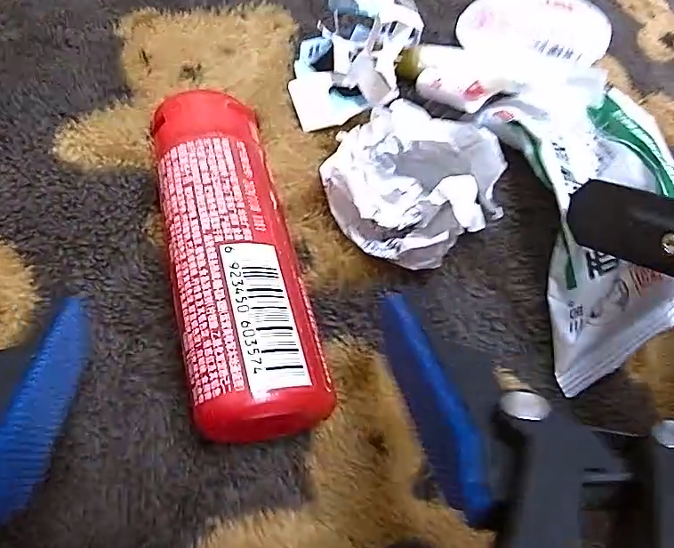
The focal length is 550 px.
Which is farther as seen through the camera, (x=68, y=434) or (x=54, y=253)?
(x=54, y=253)

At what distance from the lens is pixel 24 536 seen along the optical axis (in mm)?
102

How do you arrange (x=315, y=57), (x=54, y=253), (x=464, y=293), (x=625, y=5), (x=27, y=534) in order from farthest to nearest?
(x=625, y=5), (x=315, y=57), (x=464, y=293), (x=54, y=253), (x=27, y=534)

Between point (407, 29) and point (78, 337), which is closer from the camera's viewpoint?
point (78, 337)

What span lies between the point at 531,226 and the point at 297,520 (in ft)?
0.388

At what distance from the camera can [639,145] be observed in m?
0.163

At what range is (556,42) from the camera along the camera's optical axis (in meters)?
0.198

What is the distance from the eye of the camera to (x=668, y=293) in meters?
0.131

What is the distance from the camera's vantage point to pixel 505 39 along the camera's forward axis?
206 millimetres

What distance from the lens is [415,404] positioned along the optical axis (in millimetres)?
104

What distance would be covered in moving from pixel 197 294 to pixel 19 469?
5.4 cm

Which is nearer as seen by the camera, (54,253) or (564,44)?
(54,253)

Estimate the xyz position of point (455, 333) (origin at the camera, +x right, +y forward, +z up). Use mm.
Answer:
(34, 153, -17)

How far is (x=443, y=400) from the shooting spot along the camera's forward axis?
9.0 centimetres

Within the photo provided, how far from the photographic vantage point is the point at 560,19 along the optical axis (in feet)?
0.677

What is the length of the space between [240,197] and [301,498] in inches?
2.91

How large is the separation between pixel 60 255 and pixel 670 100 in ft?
0.948

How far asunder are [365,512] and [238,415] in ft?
0.146

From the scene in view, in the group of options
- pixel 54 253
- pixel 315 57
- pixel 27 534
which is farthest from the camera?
pixel 315 57

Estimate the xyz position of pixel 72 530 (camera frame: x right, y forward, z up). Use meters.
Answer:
(-0.056, 0.106, -0.062)

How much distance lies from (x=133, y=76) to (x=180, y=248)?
9.1 cm

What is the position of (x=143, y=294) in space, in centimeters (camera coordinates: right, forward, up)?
(-5.0, 13.8, -0.7)

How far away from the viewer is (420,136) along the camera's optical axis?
143mm
